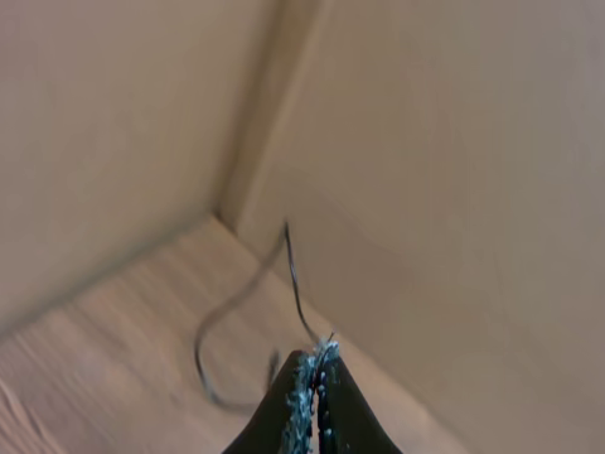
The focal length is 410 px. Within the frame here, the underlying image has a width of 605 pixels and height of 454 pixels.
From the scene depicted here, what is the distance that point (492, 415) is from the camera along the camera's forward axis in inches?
22.01

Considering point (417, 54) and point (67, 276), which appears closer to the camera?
point (417, 54)

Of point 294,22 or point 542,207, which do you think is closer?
point 542,207

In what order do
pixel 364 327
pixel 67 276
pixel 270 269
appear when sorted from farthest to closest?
pixel 270 269 → pixel 364 327 → pixel 67 276

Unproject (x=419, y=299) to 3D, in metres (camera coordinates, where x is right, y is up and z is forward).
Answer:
(0.159, -0.099, 0.552)

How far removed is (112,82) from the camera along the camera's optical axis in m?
0.408

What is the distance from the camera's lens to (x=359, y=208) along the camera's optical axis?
547 mm

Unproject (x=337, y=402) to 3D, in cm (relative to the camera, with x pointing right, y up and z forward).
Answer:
(0.6, -2.9, 6.8)

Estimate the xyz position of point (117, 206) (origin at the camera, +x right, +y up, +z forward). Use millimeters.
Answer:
(-238, 27, 540)

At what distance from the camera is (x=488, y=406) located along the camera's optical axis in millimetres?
557

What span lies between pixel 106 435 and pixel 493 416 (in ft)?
1.660

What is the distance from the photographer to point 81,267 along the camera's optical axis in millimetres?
564

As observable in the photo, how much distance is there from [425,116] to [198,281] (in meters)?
0.433

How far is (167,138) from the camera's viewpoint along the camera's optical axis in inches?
20.60

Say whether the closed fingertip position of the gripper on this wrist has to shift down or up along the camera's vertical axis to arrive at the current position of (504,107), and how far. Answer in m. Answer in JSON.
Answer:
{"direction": "up", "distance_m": 0.150}

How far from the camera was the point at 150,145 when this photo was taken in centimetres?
51.0

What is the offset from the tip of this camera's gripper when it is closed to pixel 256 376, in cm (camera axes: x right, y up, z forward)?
(-6.9, -18.4, 50.4)

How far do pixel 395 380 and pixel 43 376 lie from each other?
1.609ft

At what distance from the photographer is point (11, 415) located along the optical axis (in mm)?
481

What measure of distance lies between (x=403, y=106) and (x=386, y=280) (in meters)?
0.242

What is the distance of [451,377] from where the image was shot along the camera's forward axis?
0.575m

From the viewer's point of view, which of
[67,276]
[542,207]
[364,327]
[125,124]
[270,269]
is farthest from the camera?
[270,269]

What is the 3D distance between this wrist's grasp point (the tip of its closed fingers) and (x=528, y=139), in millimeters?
383

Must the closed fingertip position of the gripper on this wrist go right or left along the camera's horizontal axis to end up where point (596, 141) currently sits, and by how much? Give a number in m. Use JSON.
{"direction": "right", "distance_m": 0.262}

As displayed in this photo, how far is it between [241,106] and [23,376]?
44.8 cm

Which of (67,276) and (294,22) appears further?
(67,276)

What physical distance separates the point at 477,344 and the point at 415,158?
26.0 cm
